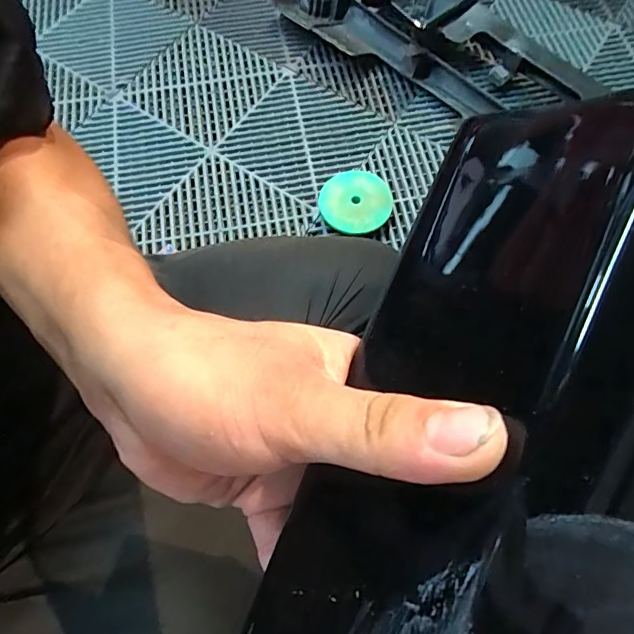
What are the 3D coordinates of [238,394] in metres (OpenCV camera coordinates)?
(-0.021, 0.021, 0.124)

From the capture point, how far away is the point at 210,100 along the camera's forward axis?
2.352 ft

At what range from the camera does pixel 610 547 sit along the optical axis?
97 mm

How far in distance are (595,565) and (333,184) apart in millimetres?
588

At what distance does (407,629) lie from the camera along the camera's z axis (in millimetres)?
112

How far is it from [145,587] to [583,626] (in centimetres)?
30.8

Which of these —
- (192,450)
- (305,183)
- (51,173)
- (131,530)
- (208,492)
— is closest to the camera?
(192,450)

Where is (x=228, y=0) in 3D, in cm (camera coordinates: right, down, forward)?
(-16.2, -58.4, 81.9)

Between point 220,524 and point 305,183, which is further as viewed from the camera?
point 305,183

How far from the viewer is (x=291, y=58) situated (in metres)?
0.74

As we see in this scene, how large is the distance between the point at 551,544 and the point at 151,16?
993 mm

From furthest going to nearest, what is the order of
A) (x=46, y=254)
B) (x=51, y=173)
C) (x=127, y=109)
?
(x=127, y=109) → (x=51, y=173) → (x=46, y=254)

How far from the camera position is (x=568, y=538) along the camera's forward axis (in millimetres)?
99

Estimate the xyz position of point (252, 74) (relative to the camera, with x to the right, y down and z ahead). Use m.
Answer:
(-0.106, -0.398, 0.730)

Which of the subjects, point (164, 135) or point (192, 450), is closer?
point (192, 450)

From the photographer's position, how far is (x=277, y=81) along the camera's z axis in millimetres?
728

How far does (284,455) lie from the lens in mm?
123

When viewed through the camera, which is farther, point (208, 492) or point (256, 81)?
point (256, 81)

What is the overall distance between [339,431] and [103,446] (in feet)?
0.85

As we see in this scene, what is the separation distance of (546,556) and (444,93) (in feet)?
2.36

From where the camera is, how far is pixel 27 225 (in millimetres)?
222

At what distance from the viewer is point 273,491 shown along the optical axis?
175 millimetres
